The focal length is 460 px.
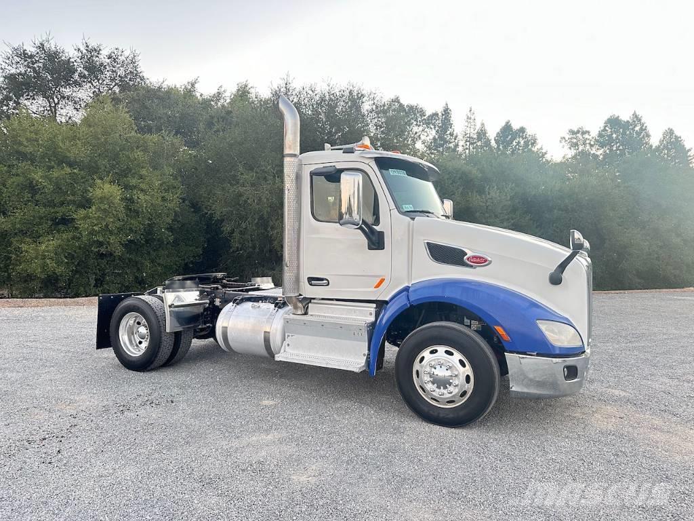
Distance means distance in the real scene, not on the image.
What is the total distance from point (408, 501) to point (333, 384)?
2506mm

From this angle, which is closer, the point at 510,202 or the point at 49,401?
the point at 49,401

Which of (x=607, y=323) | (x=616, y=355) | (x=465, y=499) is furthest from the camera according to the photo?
(x=607, y=323)

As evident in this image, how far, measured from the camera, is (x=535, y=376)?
3863 millimetres

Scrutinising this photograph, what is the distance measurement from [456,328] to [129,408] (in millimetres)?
3279

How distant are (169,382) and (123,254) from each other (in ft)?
39.0

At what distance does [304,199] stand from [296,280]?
0.88 m

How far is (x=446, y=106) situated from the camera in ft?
223

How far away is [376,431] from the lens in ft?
13.1

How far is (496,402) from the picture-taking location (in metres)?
4.72

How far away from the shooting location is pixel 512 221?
19.4 m

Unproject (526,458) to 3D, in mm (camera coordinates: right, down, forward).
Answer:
(1376, 1516, 3492)

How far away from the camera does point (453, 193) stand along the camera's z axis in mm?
19031

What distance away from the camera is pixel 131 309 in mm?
5938

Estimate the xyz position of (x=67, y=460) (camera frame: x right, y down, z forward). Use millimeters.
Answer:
(-2080, 1490, 3396)

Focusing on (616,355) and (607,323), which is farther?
(607,323)

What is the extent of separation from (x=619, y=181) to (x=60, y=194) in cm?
2479

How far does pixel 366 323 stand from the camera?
455cm

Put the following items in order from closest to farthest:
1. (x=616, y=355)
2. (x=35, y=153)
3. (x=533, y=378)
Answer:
(x=533, y=378)
(x=616, y=355)
(x=35, y=153)

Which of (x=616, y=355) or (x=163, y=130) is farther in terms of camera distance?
(x=163, y=130)

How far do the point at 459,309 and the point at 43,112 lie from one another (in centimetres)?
3102

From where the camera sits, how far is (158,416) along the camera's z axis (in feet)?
14.1

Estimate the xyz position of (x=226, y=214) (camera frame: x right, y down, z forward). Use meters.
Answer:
(-4.38, -1.69, 16.62)
